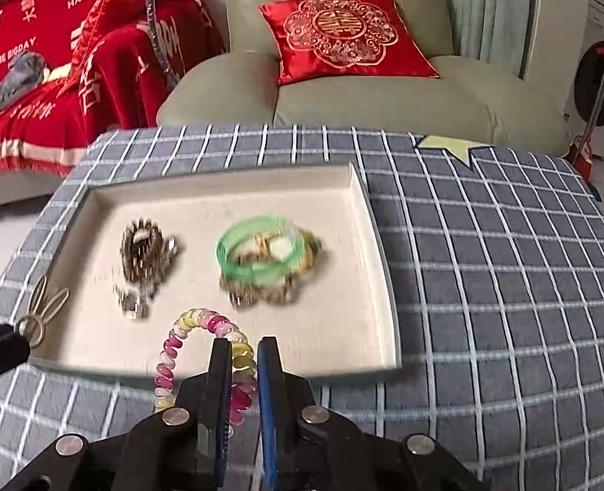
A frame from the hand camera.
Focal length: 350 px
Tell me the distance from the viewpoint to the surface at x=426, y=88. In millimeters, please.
719mm.
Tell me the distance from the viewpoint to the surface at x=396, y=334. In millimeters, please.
218mm.
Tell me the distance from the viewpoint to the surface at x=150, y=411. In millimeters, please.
211mm.
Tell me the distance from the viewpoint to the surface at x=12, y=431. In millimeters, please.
182mm.
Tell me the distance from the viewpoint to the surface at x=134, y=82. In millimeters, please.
763mm.
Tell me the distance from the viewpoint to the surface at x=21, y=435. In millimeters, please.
182mm.
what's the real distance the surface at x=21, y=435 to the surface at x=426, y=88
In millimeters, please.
920mm.
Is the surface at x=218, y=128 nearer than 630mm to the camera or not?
Yes.
